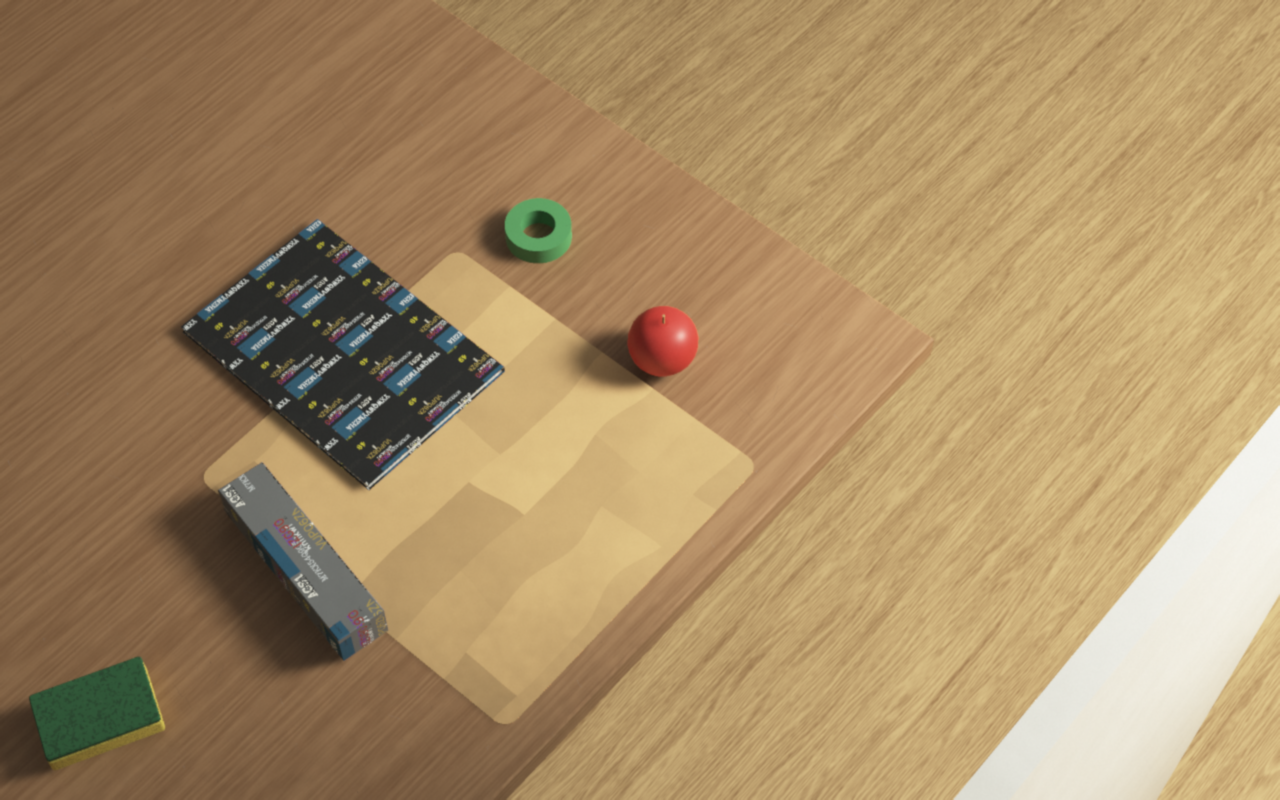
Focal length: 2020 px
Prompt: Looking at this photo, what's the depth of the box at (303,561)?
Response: 1.63 m.

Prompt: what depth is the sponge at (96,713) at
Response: 1.58 m.

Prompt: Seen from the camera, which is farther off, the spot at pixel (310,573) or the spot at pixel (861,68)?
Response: The spot at pixel (861,68).

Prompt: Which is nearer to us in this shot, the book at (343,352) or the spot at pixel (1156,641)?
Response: The spot at pixel (1156,641).

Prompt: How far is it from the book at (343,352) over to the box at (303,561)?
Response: 0.23 m.

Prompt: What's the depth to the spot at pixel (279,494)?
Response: 1.67 m.

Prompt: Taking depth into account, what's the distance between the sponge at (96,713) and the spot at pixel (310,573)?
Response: 0.20 m.

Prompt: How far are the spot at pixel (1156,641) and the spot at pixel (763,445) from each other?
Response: 0.69 m.

